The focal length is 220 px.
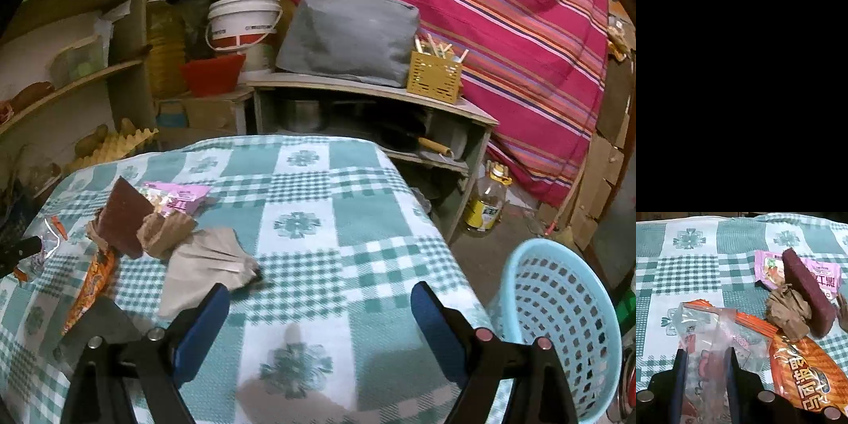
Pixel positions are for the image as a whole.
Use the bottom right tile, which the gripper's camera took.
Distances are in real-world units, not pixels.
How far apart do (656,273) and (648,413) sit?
21.2cm

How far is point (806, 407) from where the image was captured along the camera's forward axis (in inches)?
6.41

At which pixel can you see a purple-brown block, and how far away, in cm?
[809,296], 18.8 cm

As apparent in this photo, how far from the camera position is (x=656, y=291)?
228 millimetres

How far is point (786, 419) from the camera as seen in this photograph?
0.07 m

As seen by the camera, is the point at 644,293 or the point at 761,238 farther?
the point at 761,238

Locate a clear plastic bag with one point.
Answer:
(705, 345)

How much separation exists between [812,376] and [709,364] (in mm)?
101

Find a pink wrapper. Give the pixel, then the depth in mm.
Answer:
(821,275), 276 mm

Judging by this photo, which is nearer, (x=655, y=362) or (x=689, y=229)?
(x=655, y=362)

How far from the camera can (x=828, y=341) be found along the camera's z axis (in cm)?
22.1

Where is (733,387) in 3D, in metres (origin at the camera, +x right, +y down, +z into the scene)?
(-0.003, 0.030, 0.090)

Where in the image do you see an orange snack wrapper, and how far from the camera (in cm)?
[807,373], 18.1 cm

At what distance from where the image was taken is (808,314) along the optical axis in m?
0.19

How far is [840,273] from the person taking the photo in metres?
0.28

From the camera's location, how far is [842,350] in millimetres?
216

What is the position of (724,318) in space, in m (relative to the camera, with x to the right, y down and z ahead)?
(-0.011, 0.001, 0.143)

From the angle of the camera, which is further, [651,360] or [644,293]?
[644,293]

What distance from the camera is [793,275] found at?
0.20 metres

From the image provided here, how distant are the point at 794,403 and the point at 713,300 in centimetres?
13.4

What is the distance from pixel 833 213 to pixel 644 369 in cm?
89.9
